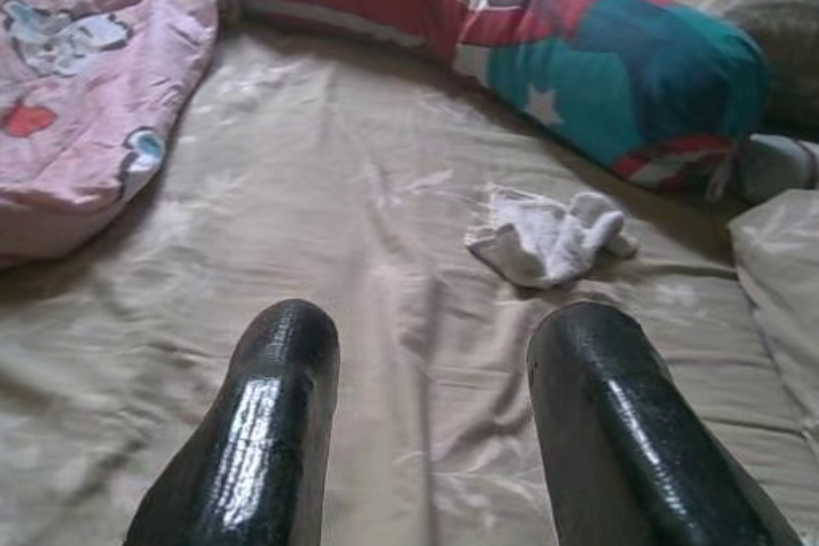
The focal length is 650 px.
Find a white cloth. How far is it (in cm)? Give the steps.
Pixel: (541, 244)
Edge pixels: (466, 234), (636, 245)
Apparent size = sqrt((636 - 466)**2 + (245 - 234)**2) = 170 px
Actual size ~ 19.1 cm
Distance from the camera = focal length * actual size / apparent size = 650 * 19.1 / 170 = 73.0 cm
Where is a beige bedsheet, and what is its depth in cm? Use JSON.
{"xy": [36, 391], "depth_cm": 48.0}
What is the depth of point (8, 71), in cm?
77.1
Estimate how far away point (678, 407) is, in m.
0.072
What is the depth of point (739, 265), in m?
0.689
